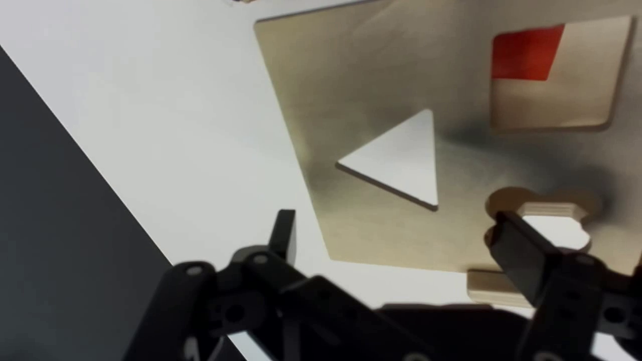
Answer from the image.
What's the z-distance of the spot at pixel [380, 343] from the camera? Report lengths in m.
0.07 m
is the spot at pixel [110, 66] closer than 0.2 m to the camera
No
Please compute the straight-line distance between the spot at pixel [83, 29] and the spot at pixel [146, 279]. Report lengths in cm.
51 cm
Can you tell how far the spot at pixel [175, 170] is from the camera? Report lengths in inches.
16 in
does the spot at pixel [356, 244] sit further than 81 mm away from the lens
Yes
